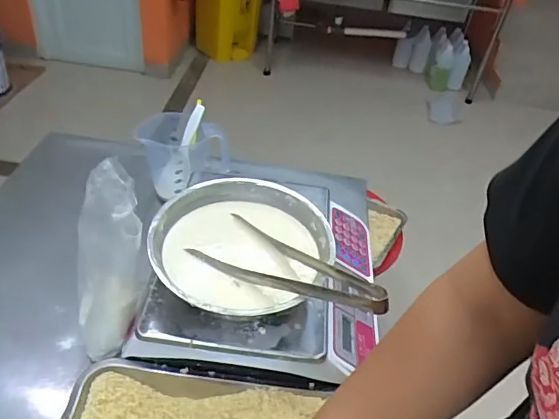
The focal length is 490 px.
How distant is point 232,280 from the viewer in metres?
0.59

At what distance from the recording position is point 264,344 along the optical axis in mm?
583

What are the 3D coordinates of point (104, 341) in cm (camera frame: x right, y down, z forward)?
(-22.7, 17.1, 63.3)

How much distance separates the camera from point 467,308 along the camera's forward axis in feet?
1.39

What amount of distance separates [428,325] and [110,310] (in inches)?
15.85

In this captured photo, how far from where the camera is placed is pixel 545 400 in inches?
9.98

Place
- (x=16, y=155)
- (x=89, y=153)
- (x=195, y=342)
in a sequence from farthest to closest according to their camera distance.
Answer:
1. (x=16, y=155)
2. (x=89, y=153)
3. (x=195, y=342)

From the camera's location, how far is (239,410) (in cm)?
58.9

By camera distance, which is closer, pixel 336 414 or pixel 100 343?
pixel 336 414

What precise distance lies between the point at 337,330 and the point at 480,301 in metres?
0.25

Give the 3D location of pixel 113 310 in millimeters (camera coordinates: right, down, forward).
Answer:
(-216, 131, 633)

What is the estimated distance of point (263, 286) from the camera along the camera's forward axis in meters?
0.58

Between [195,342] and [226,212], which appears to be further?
[226,212]

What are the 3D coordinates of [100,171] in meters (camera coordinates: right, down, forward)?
(-0.230, -0.048, 0.626)

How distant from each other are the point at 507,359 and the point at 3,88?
271.8 centimetres

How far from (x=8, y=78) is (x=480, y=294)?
269.7 cm

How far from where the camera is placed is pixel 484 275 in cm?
41.7

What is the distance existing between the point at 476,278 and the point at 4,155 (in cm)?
237.3

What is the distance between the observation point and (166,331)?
1.918ft

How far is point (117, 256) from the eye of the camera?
0.65 meters

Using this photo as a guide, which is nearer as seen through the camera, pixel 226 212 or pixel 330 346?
pixel 330 346

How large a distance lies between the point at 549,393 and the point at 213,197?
1.648ft

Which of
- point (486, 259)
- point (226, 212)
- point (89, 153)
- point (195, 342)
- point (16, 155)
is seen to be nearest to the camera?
point (486, 259)
